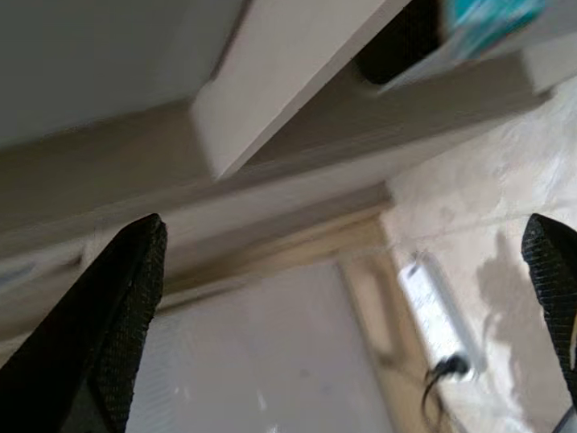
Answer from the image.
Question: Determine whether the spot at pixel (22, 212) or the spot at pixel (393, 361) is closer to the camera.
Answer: the spot at pixel (22, 212)

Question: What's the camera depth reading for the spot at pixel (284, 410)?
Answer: 99.0 cm

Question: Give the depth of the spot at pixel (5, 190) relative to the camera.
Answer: 40.5 cm

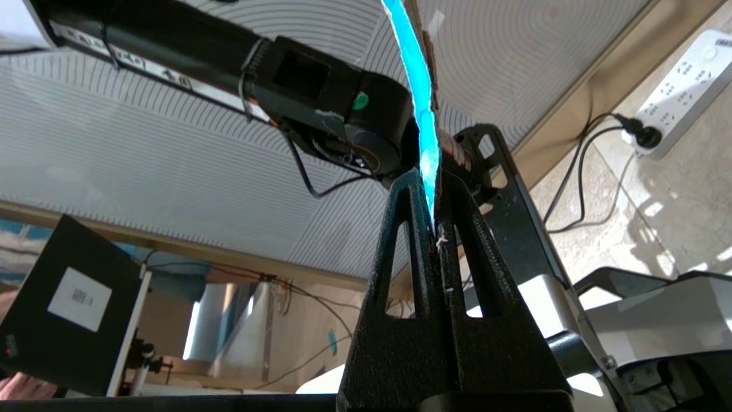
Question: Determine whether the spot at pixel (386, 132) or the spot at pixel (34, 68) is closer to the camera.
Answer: the spot at pixel (386, 132)

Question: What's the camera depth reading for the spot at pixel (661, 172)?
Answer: 79.0 cm

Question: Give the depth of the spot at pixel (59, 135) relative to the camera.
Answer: 92.3 cm

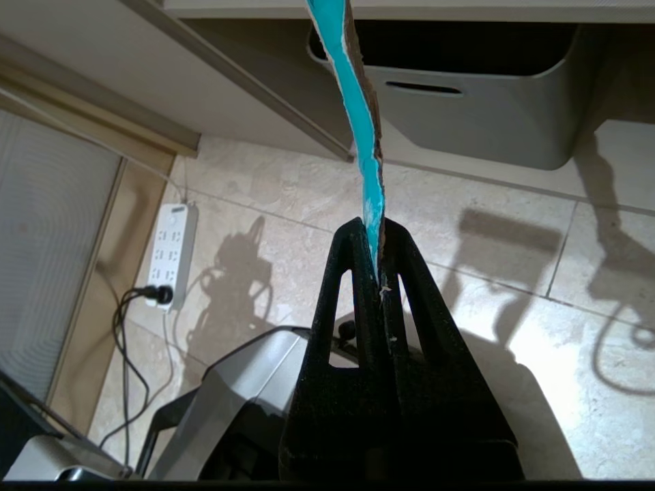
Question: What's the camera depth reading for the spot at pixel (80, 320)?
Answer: 102.7 cm

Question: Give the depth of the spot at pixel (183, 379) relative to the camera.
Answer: 98.2 cm

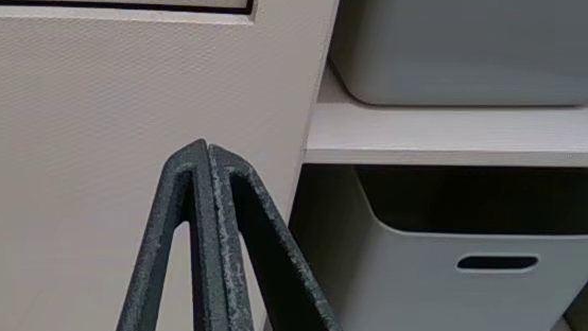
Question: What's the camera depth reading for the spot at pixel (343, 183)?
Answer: 76.5 cm

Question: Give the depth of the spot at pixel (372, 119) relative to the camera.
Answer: 63.6 cm

